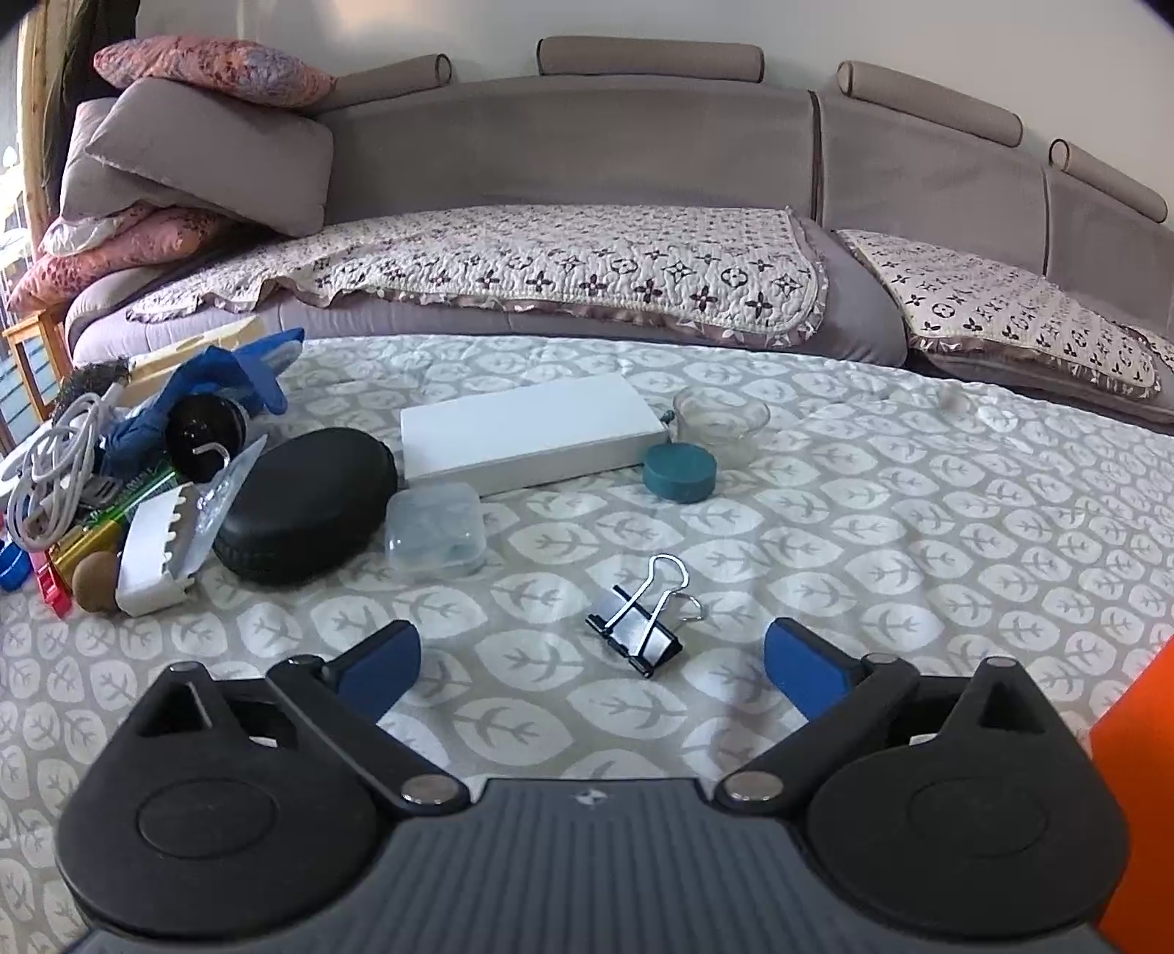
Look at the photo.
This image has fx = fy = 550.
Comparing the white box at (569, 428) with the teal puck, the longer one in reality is the white box.
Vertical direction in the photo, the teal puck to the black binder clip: down.
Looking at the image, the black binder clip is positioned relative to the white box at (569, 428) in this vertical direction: down.
